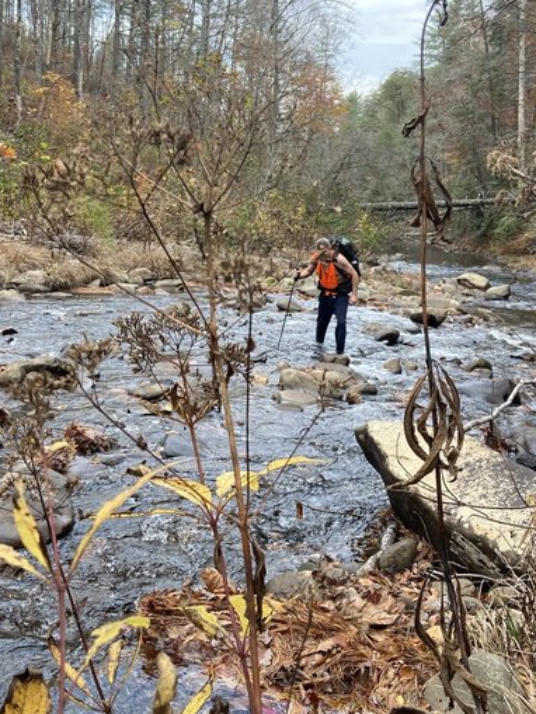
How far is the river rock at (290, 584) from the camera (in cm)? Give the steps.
Edge pixels: (266, 589), (314, 579)
Physical size ≈ 23.7 cm
Apparent size = √((314 - 266)² + (589 - 579)²) = 49 px
Focal length ≈ 720 px
Depth = focal length × physical size / apparent size = 720 × 23.7 / 49 = 348.2 cm
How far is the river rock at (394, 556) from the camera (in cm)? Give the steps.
Edge pixels: (376, 567), (418, 544)
Physical size ≈ 25.4 cm
Apparent size = √((418 - 376)² + (567 - 544)²) = 48 px
Depth = focal length × physical size / apparent size = 720 × 25.4 / 48 = 381.0 cm
